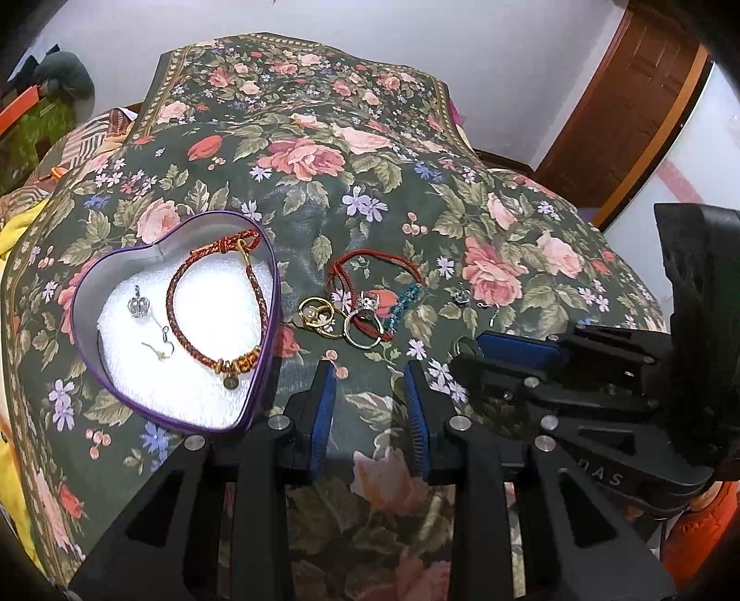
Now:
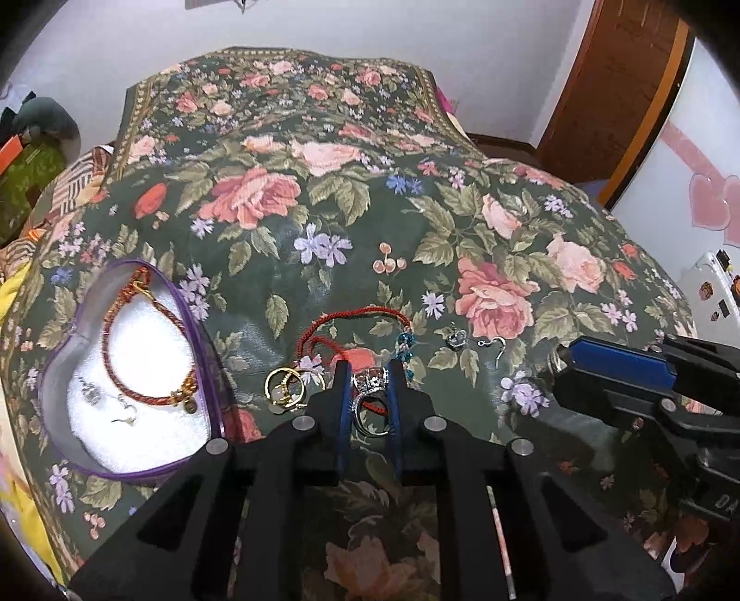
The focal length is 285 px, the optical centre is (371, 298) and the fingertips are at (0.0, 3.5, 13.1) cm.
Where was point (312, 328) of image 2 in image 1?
[349, 267]
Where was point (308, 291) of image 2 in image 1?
[349, 237]
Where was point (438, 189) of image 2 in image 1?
[454, 181]
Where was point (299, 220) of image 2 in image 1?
[346, 181]
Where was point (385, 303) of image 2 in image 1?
[409, 258]
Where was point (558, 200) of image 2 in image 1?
[549, 205]
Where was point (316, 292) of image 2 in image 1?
[355, 239]
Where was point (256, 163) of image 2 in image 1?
[305, 135]
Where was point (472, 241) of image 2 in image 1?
[478, 226]
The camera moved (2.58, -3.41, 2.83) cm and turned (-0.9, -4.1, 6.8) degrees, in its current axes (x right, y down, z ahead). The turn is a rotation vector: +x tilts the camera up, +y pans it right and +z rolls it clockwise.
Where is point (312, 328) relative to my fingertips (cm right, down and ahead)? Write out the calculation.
In image 1: (349, 267)
Lens distortion: small
With the camera's turn undone = (349, 267) rotated by (0.9, 4.1, -6.8) degrees = (366, 264)
Shift in y = 264 − 328 = -64 px
Pixels from centre = 264 − 298 = -34 px
Depth = (focal length × move down − pixels from centre × move ahead) / shift = (285 × (-3.41) − (-34) × 2.83) / (-64) = (-971.85 − (-96.22)) / (-64) = -875.63 / (-64) = 13.7 cm
Right of the camera = (x − centre x) × depth / focal length = (312 − 371) × 13.7 / 285 = -2.8 cm
Down from the camera = (y − centre y) × depth / focal length = (328 − 298) × 13.7 / 285 = 1.4 cm
Offset = (right, down, depth) − fingertips = (-2.8, 1.4, 13.7) − (0.0, 3.5, 13.1) = (-2.8, -2.1, 0.6) cm
If I closed now, would that point be between the fingertips? maybe
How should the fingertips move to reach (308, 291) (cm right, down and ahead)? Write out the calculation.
In image 1: (349, 237)
Lens distortion: small
With the camera's turn undone = (349, 237) rotated by (0.9, 4.1, -6.8) degrees = (362, 234)
Shift in y = 234 − 291 = -57 px
Pixels from centre = 234 − 298 = -64 px
Depth = (focal length × move down − pixels from centre × move ahead) / shift = (285 × (-3.41) − (-64) × 2.83) / (-57) = (-971.85 − (-181.12)) / (-57) = -790.73 / (-57) = 13.9 cm
Right of the camera = (x − centre x) × depth / focal length = (308 − 371) × 13.9 / 285 = -3.1 cm
Down from the camera = (y − centre y) × depth / focal length = (291 − 298) × 13.9 / 285 = -0.3 cm
Offset = (right, down, depth) − fingertips = (-3.1, -0.3, 13.9) − (0.0, 3.5, 13.1) = (-3.1, -3.8, 0.8) cm
If I closed now, would that point be between the fingertips? no
